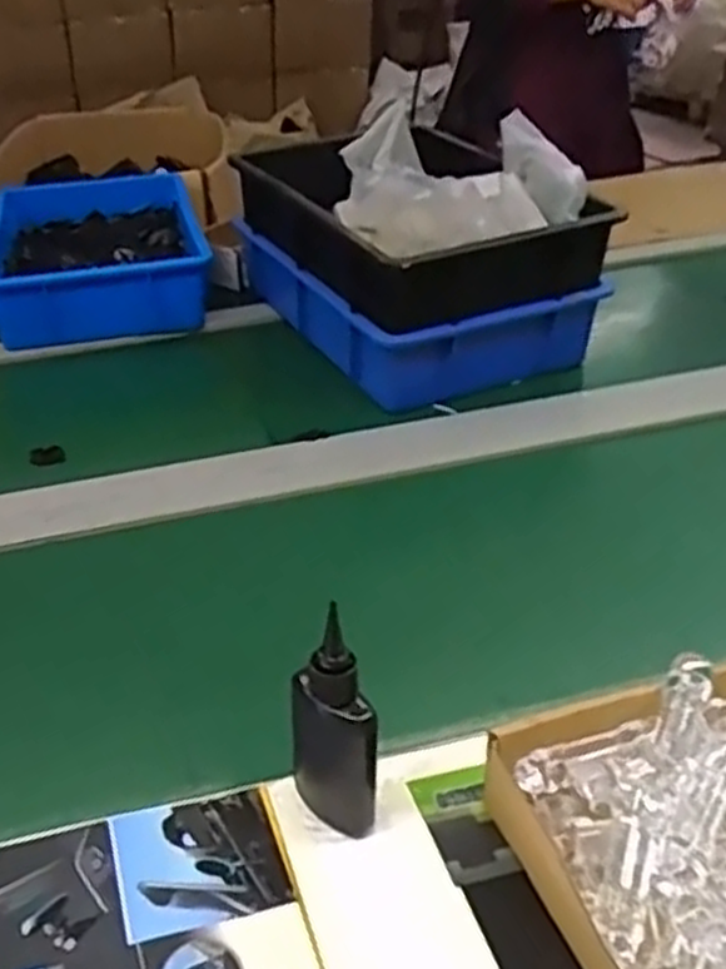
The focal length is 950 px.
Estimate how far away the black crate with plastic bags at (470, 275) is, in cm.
103.7
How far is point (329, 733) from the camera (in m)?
0.490
